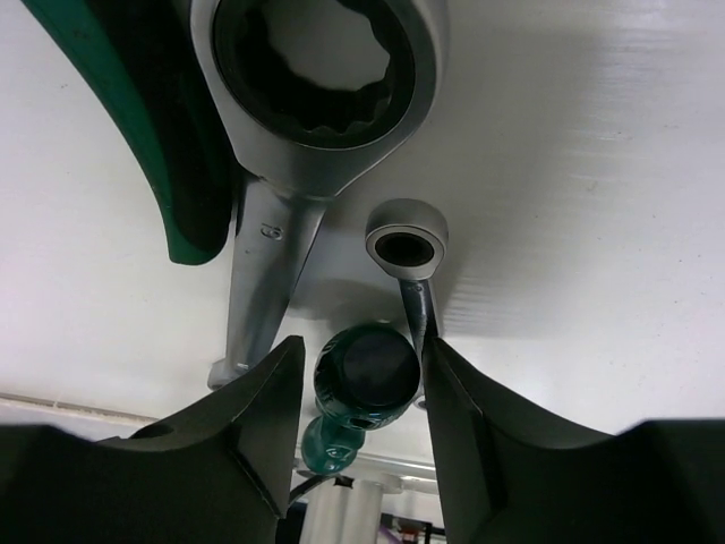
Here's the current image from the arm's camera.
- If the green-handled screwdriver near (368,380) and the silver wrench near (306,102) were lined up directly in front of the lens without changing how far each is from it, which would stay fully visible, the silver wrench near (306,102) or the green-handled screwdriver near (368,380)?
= the silver wrench
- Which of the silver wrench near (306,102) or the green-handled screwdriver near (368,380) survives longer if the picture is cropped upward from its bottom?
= the silver wrench
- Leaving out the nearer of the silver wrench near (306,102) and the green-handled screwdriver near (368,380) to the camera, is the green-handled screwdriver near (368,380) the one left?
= yes
